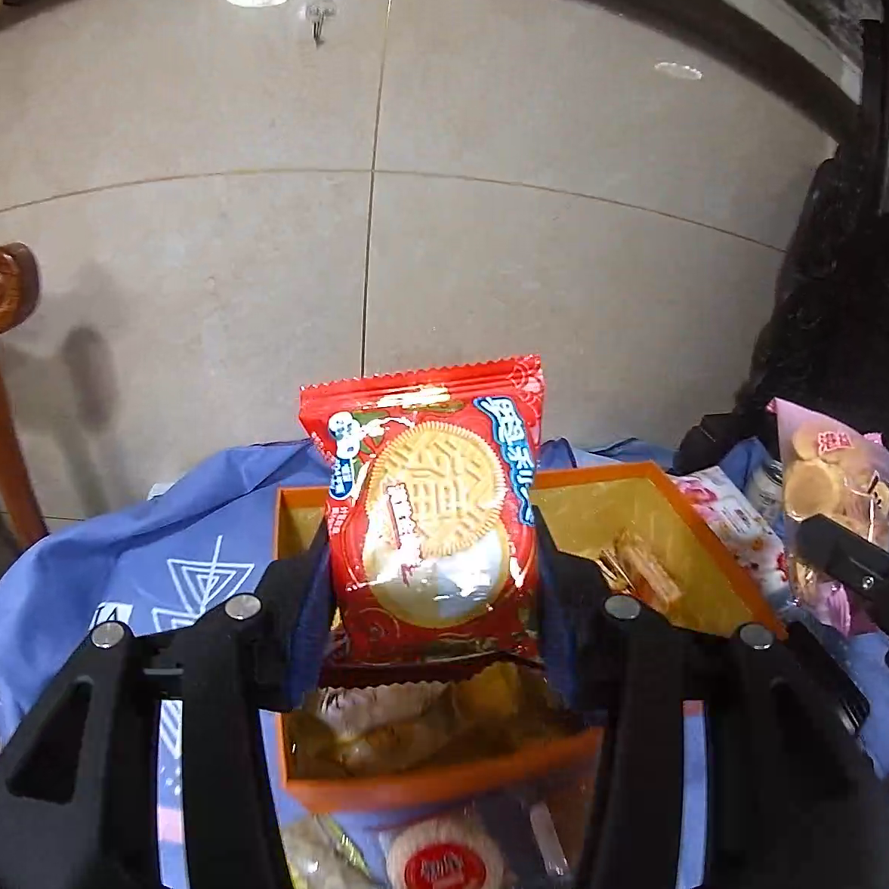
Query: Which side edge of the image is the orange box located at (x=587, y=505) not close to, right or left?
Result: left
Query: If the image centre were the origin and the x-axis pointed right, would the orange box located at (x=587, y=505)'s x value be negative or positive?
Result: positive
